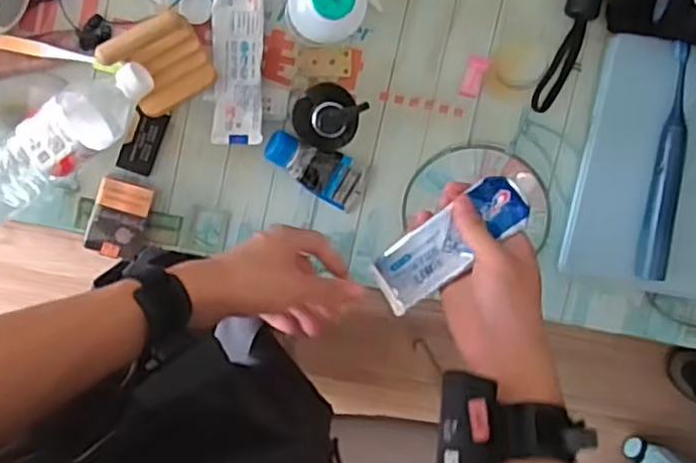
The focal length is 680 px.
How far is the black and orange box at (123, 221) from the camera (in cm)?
69.0
